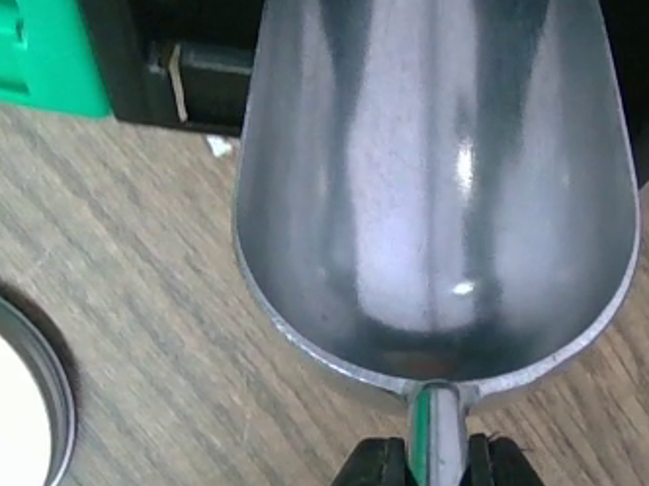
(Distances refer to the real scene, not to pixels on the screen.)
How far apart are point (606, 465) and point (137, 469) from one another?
0.456 feet

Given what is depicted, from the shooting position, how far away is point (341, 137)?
0.393 feet

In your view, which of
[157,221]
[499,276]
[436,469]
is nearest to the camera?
[436,469]

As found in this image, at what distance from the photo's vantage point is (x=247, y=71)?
154 millimetres

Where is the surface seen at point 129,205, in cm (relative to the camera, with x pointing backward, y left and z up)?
(-21.3, 5.1, 1.0)

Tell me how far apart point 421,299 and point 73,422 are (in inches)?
5.96

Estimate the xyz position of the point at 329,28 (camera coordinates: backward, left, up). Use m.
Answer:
(-0.127, -0.001, 0.036)

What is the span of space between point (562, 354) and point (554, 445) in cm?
13.6

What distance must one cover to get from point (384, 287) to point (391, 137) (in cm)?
2.4

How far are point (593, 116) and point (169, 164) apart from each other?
0.408ft

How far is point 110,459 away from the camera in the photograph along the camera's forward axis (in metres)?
0.233

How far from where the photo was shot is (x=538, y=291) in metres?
0.108

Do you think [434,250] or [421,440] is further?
[434,250]

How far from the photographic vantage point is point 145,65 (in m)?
0.151

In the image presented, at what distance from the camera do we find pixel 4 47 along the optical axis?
0.520ft

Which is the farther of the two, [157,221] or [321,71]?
[157,221]

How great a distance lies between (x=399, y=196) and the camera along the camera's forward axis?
0.115 m

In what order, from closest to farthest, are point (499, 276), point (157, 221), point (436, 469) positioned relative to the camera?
point (436, 469), point (499, 276), point (157, 221)

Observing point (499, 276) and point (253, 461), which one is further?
point (253, 461)

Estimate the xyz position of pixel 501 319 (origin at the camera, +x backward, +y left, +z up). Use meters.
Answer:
(-0.107, -0.025, -0.011)

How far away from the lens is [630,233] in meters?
0.108

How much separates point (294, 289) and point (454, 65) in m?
0.045

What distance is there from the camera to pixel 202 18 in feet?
0.633
